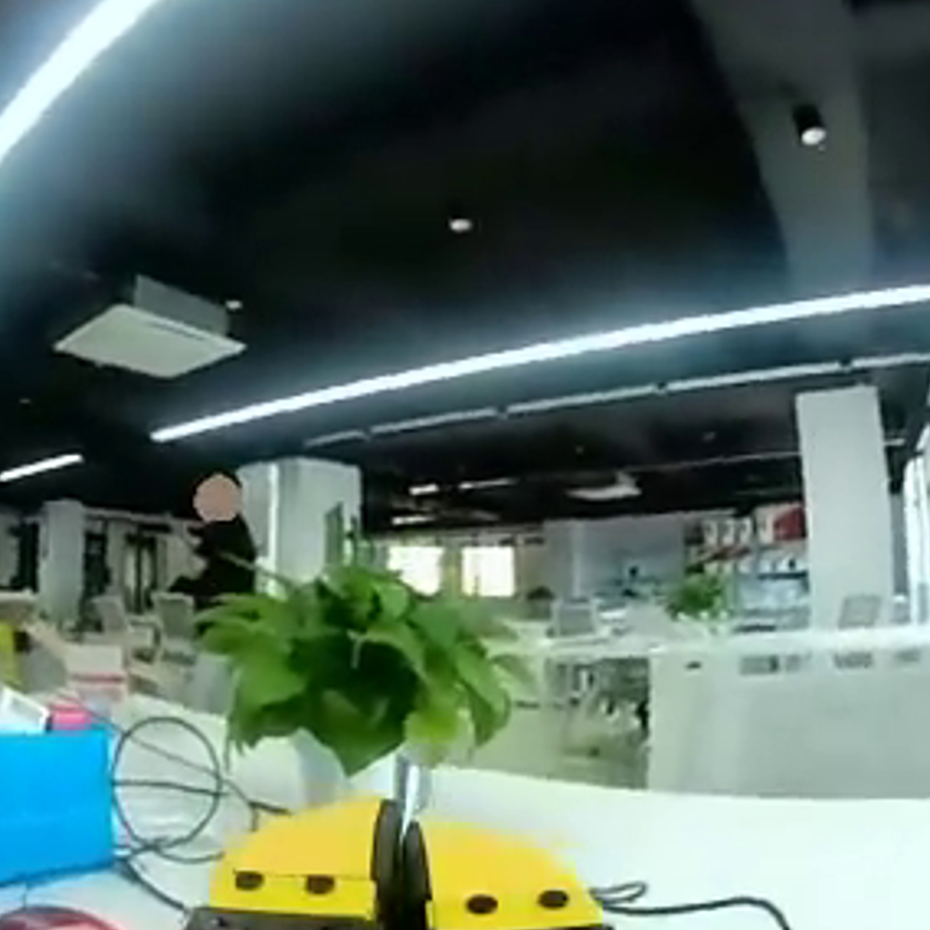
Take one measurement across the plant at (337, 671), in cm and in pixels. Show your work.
Actual span: about 26.5 cm
Endpoints: (233, 690), (487, 644)
Apparent span = sqrt((487 - 233)^2 + (690 - 644)^2) = 258 px
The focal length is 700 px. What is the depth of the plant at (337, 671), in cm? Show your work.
Depth = focal length * actual span / apparent span = 700 * 26.5 / 258 = 71.9 cm
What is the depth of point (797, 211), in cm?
269.8
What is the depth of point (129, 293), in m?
3.360
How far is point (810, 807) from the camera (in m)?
0.696
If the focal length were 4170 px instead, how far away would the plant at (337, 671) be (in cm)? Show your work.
Depth = focal length * actual span / apparent span = 4170 * 26.5 / 258 = 428.3 cm
